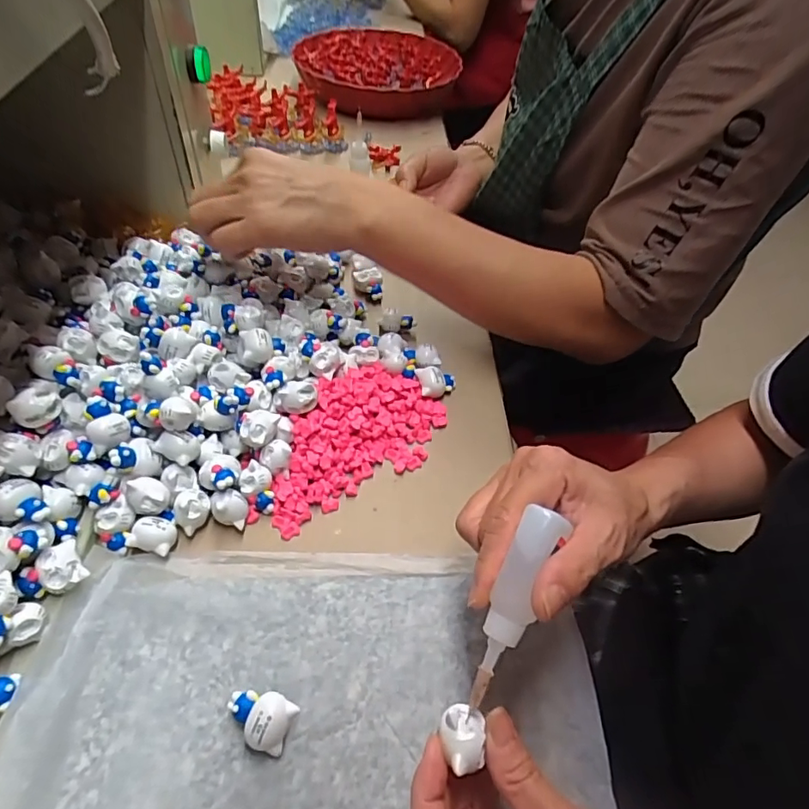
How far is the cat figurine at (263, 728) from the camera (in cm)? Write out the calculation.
Endpoints: (227, 704), (289, 731)
Physical span ~ 3.5 cm
Span in pixels = sqrt((289 - 227)**2 + (731 - 704)**2) = 68 px
Focal length ~ 520 px
Depth = focal length * physical span / span in pixels = 520 * 3.5 / 68 = 26.8 cm
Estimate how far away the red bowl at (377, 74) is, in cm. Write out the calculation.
Endpoints: (291, 55), (461, 72)
Physical span ~ 25.0 cm
Span in pixels = sqrt((461 - 291)**2 + (72 - 55)**2) = 171 px
Depth = focal length * physical span / span in pixels = 520 * 25.0 / 171 = 76.0 cm
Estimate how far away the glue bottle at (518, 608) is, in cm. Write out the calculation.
Endpoints: (551, 511), (468, 713)
Physical span ~ 9.8 cm
Span in pixels = sqrt((551 - 468)**2 + (713 - 511)**2) = 218 px
Depth = focal length * physical span / span in pixels = 520 * 9.8 / 218 = 23.4 cm
